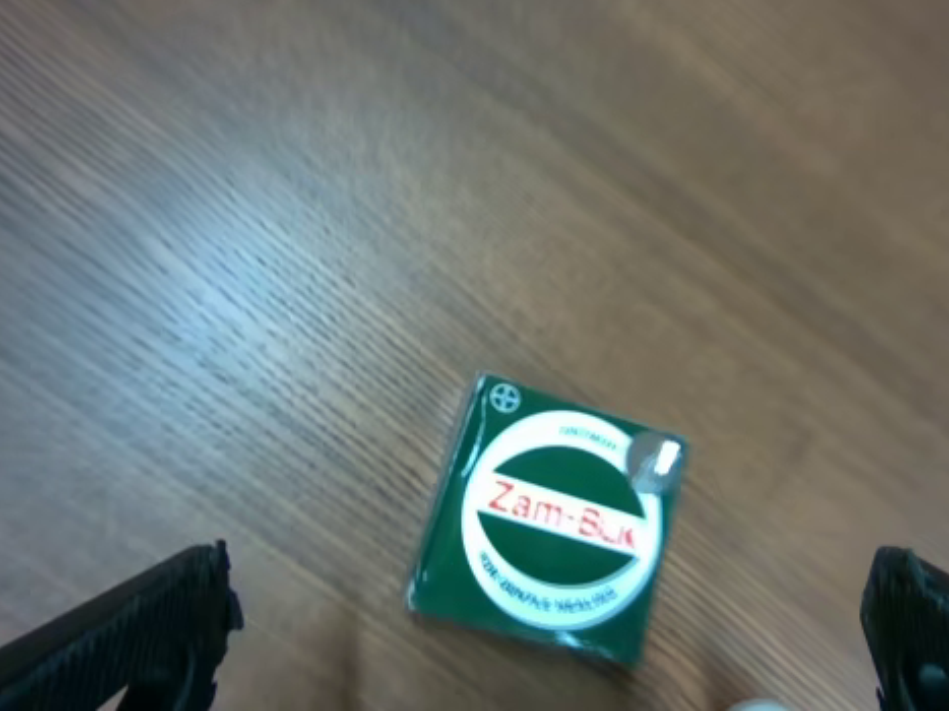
Question: To pick up the green box, how wide is it across? Report lengths in m. Round it. Number only.
Answer: 0.06

